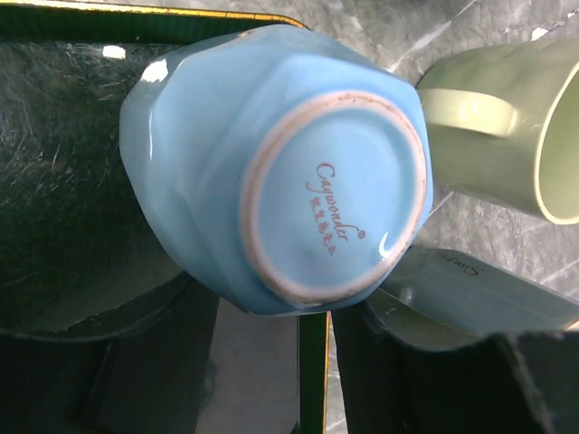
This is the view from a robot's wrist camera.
### Checking: how far is the light blue mug at (271, 154) from my camera right now?
A. 0.071 meters B. 0.013 meters C. 0.023 meters D. 0.041 meters
A.

### I want to know how far the spot at (400, 421) is from the camera.
A. 0.039 meters B. 0.062 meters C. 0.024 meters
B.

### What's the 3D distance the spot at (514, 38) to the light blue mug at (271, 154)?
A. 1.182 meters B. 0.119 meters C. 0.549 meters D. 0.255 meters
D.

### Check whether the distance from the camera to the spot at (422, 306) is below 0.4 meters.
A. Yes B. No
A.

### Which has the lower depth value, the spot at (531, 176) or the spot at (262, 74)?
A. the spot at (262, 74) B. the spot at (531, 176)
A.

### Give me the depth of the spot at (514, 38).
A. 0.239 meters B. 0.165 meters C. 0.346 meters D. 0.114 meters
A.

